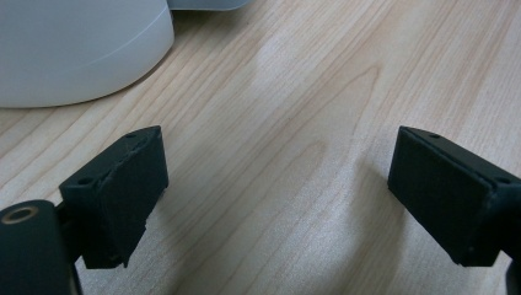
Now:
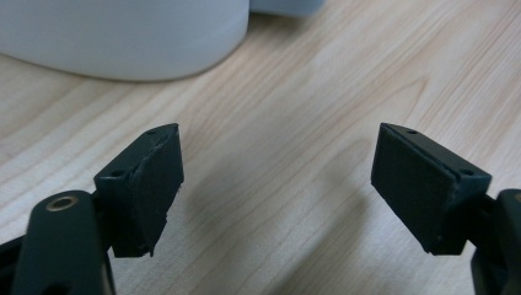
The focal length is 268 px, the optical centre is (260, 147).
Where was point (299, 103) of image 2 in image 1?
[242, 109]
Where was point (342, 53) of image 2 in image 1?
[286, 47]
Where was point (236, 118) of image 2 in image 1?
[172, 135]
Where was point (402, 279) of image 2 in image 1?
out of view
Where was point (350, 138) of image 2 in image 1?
[303, 141]
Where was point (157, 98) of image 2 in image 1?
[78, 124]
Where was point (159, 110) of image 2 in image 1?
[80, 136]
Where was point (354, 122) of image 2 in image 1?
[305, 122]
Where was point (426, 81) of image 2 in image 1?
[380, 67]
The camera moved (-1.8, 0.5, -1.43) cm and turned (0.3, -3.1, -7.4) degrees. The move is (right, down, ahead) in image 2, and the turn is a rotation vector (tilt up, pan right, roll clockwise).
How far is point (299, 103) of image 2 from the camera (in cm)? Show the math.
Match in image 1: (242, 109)
Lens distortion: small
With the camera's turn undone = (242, 109) rotated by (-0.3, 3.1, 7.4) degrees = (261, 109)
Parallax in x = 261 - 299 = -38 px
Pixels from centre = 261 - 260 = 1 px
Depth = (focal length · move right - pixels from centre · move ahead) / parallax = (268 · (-1.8) - 1 · (-1.43)) / (-38) = (-482.4 - (-1.43)) / (-38) = -480.97 / (-38) = 12.7 cm
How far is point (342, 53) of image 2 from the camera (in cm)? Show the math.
Match in image 1: (286, 47)
Lens distortion: small
With the camera's turn undone = (286, 47) rotated by (-0.3, 3.1, 7.4) degrees = (313, 53)
Parallax in x = 313 - 342 = -29 px
Pixels from centre = 313 - 260 = 53 px
Depth = (focal length · move right - pixels from centre · move ahead) / parallax = (268 · (-1.8) - 53 · (-1.43)) / (-29) = (-482.4 - (-75.79)) / (-29) = -406.61 / (-29) = 14.0 cm
